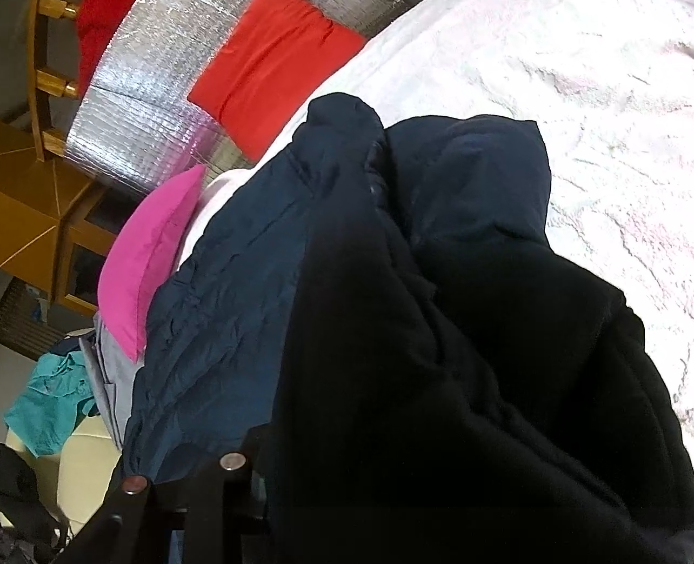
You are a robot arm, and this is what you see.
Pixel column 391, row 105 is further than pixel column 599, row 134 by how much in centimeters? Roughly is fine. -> 18cm.
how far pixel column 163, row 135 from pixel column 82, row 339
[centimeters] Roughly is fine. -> 65cm.
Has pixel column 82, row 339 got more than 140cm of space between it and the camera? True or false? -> False.
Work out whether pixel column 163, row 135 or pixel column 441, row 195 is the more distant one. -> Pixel column 163, row 135.
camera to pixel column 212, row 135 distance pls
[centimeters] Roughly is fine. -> 91cm.
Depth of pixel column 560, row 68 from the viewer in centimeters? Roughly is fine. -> 15cm.
